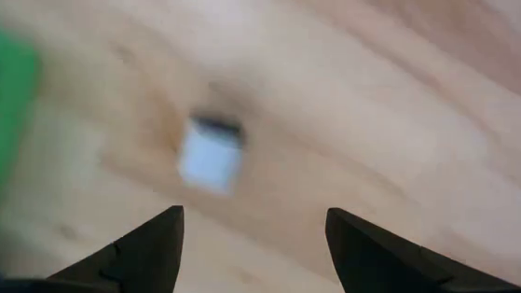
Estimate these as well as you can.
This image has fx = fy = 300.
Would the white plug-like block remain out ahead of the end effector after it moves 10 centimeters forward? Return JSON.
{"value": false}
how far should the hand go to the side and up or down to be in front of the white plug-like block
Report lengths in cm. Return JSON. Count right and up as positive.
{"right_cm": -1.9, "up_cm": 1.2}
